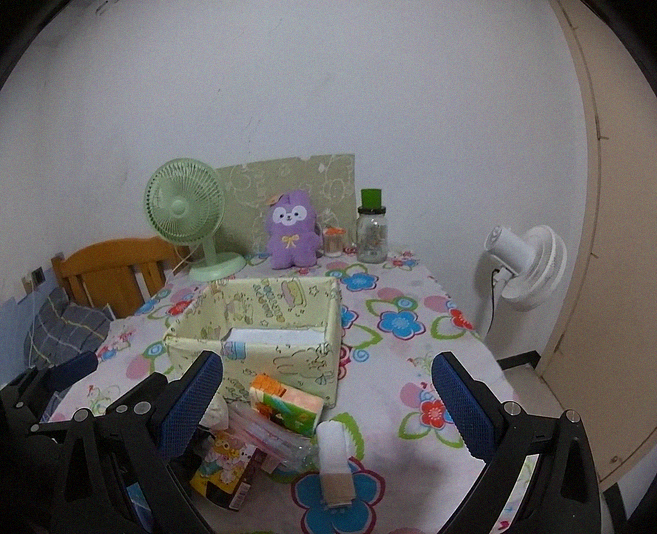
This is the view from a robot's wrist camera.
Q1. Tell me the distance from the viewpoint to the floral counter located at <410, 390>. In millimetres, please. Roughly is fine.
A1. 286 mm

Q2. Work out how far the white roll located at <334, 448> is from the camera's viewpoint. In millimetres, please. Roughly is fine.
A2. 211 mm

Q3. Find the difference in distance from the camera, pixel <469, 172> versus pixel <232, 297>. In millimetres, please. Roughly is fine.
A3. 292 mm

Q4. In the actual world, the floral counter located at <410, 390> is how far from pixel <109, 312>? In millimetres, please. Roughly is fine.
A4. 1202 mm

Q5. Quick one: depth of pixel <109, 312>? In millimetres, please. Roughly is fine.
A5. 818 mm

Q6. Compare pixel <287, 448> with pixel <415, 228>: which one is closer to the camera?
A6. Pixel <287, 448>

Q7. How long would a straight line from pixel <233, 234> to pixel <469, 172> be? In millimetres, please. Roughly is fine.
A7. 804 mm

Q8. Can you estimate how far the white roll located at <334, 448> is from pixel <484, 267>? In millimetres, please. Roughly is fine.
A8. 872 mm

